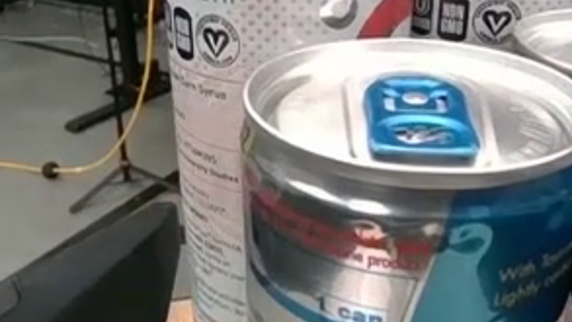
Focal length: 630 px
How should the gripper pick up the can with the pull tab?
Grip it gently around its sides, keeping it upright and staying clear of the tab.

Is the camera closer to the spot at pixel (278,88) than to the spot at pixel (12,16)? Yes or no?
Yes.

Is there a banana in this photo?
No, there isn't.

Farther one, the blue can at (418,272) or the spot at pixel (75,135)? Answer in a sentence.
Seen from the camera, of the blue can at (418,272) and the spot at pixel (75,135) the further one is the spot at pixel (75,135).

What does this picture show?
A close-up of a silver and blue drink can with a blue pull tab, with other cans behind it and a yellow cable in the background.

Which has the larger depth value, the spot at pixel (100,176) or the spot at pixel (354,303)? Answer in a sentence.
Between the spot at pixel (100,176) and the spot at pixel (354,303), the greater distance from the camera belongs to the spot at pixel (100,176).

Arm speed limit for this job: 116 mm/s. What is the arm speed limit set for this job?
116 mm/s

